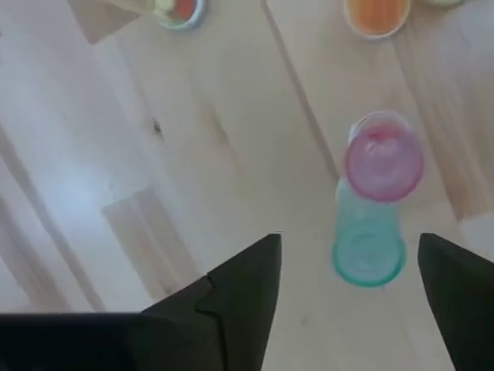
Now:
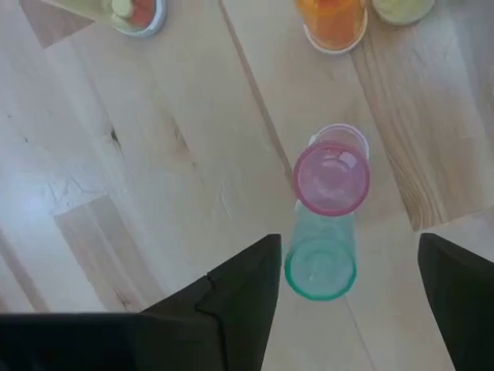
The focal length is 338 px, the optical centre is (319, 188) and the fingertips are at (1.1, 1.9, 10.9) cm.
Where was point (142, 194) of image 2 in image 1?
[184, 186]
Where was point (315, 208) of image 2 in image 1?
[367, 194]
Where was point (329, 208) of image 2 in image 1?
[383, 193]
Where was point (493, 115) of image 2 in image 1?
out of view
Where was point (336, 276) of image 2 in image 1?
[382, 262]
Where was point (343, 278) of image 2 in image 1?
[389, 264]
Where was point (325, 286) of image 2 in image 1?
[372, 272]
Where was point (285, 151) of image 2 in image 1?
[326, 140]
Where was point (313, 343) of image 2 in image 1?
[359, 328]
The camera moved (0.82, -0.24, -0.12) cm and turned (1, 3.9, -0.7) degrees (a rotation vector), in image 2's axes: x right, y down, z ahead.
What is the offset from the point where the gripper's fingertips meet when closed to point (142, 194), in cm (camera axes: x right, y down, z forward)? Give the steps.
Same point in image 1: (184, 186)
Lens distortion: small
Without the rotation = (184, 186) rotated by (-1, -3.9, 0.7) degrees = (157, 190)
Shift in x = 157 − 142 = 15 px
Pixels from centre = 157 − 319 = -162 px
Depth = (focal length × move right − pixels from centre × move ahead) ÷ shift = (338 × 0.82 − (-162) × (-0.12)) ÷ 15 = (277.16 − 19.44) ÷ 15 = 257.72 ÷ 15 = 17.2 cm
Right of the camera = (x − centre x) × depth ÷ focal length = (142 − 319) × 17.2 ÷ 338 = -9.0 cm
Down from the camera = (y − centre y) × depth ÷ focal length = (194 − 188) × 17.2 ÷ 338 = 0.3 cm
From the fingertips = (right, down, depth) − fingertips = (-9.0, 0.3, 17.2) − (1.1, 1.9, 10.9) = (-10.1, -1.6, 6.3) cm
Is that point where the fingertips would close? no
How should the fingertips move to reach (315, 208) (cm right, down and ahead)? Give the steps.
Same point in image 1: (367, 194)
Lens distortion: small
Without the rotation = (367, 194) rotated by (-1, -3.9, 0.7) degrees = (344, 200)
Shift in x = 344 − 315 = 29 px
Pixels from centre = 344 − 319 = 25 px
Depth = (focal length × move right − pixels from centre × move ahead) ÷ shift = (338 × 0.82 − 25 × (-0.12)) ÷ 29 = (277.16 − (-3)) ÷ 29 = 280.16 ÷ 29 = 9.7 cm
Right of the camera = (x − centre x) × depth ÷ focal length = (315 − 319) × 9.7 ÷ 338 = -0.1 cm
Down from the camera = (y − centre y) × depth ÷ focal length = (208 − 188) × 9.7 ÷ 338 = 0.6 cm
From the fingertips = (right, down, depth) − fingertips = (-0.1, 0.6, 9.7) − (1.1, 1.9, 10.9) = (-1.2, -1.3, -1.2) cm
Is that point where the fingertips would close? maybe
